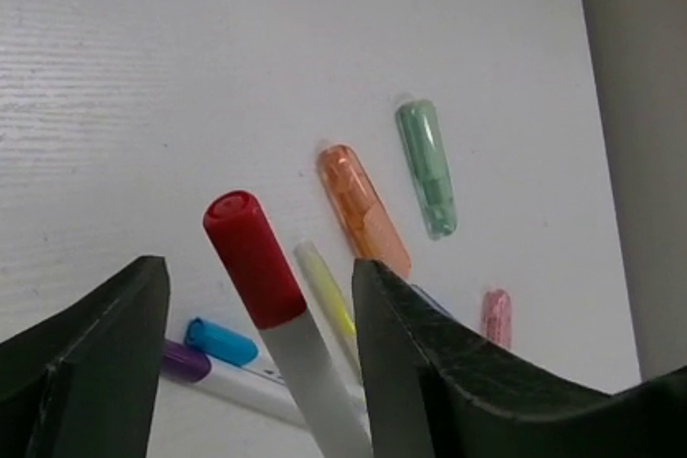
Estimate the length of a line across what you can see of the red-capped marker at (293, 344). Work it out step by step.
True span ≈ 1.2 cm
Edges: (271, 356), (319, 332)
Span in pixels = √((319 - 271)² + (356 - 332)²) = 54 px
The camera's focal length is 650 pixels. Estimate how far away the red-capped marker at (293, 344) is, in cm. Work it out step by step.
Distance = focal length · true span / span in pixels = 650 · 1.2 / 54 = 14.4 cm
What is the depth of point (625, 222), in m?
0.72
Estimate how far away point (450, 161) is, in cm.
42.9
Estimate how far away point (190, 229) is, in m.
0.27
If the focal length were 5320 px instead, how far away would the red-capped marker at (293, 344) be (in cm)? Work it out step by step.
Distance = focal length · true span / span in pixels = 5320 · 1.2 / 54 = 118.2 cm
